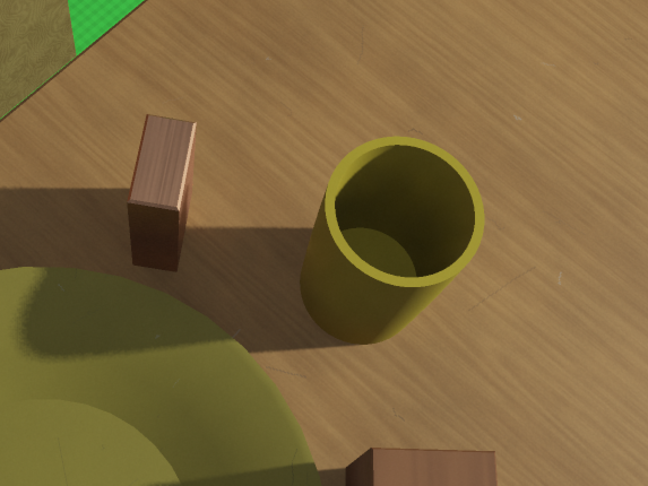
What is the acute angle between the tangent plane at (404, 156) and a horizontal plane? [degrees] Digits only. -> 89
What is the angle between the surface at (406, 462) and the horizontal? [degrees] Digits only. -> 0
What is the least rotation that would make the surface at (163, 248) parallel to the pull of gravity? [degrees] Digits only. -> 0
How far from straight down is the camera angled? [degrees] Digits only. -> 22
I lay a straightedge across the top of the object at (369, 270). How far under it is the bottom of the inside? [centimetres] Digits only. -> 6.2
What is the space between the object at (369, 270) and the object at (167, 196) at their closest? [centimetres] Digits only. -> 3.9
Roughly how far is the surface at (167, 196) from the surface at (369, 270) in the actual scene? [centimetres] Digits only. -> 6.1
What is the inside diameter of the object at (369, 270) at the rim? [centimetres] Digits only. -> 3.9
